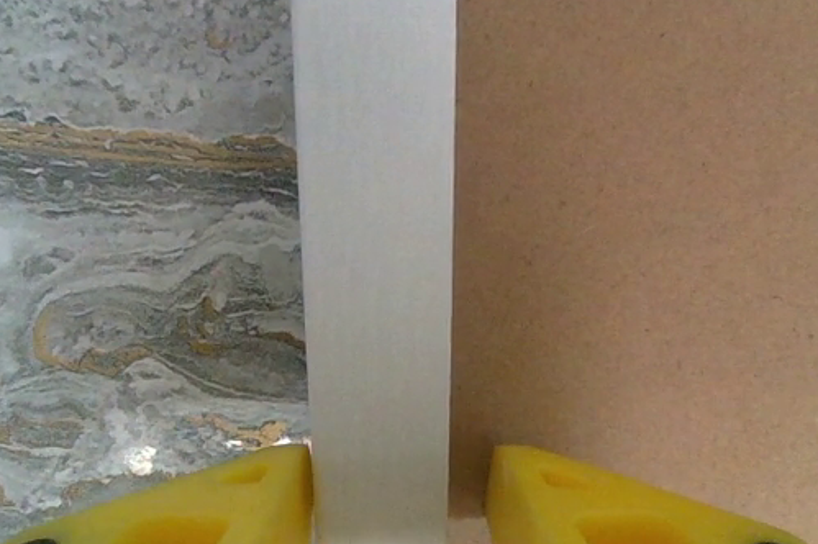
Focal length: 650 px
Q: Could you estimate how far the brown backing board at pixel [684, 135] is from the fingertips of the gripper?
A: 2.6 in
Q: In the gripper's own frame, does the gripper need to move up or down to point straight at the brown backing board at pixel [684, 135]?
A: up
